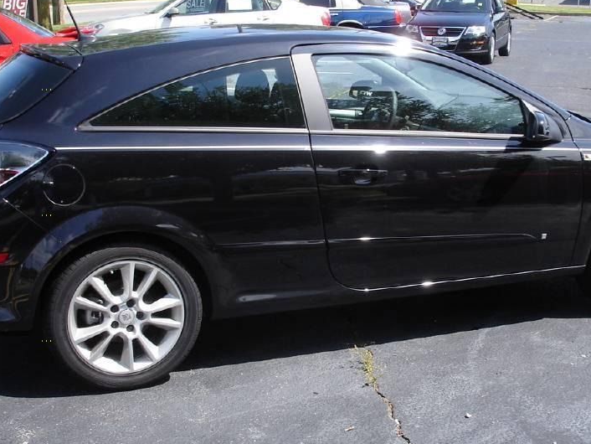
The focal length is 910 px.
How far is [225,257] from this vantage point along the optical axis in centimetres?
427

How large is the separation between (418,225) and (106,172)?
5.16 ft

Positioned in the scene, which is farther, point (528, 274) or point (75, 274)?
point (528, 274)

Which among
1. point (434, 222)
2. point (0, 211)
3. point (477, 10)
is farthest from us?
point (477, 10)

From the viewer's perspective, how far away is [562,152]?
15.9 feet

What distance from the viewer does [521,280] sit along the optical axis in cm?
498

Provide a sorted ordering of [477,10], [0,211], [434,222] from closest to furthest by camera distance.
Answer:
[0,211]
[434,222]
[477,10]

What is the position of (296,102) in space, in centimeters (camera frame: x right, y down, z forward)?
(1, -58, 442)

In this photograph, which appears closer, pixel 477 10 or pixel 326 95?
pixel 326 95

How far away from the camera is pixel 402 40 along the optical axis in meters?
4.87

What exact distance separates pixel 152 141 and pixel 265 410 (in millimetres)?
1311

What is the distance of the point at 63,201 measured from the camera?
13.0 ft

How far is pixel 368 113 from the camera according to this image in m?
4.61

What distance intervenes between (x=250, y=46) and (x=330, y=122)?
1.74 feet

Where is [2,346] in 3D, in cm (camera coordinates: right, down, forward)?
(-152, 64, 473)

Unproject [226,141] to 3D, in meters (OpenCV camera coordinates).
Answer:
(-0.32, -0.37, 4.23)

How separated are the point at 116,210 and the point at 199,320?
2.23 ft

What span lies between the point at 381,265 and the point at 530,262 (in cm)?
91

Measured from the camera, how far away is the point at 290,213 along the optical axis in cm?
433

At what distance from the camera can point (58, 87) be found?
415 centimetres

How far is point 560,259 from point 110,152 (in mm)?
2515

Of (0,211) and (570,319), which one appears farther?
(570,319)

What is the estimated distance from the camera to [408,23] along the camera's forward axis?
22.7 meters
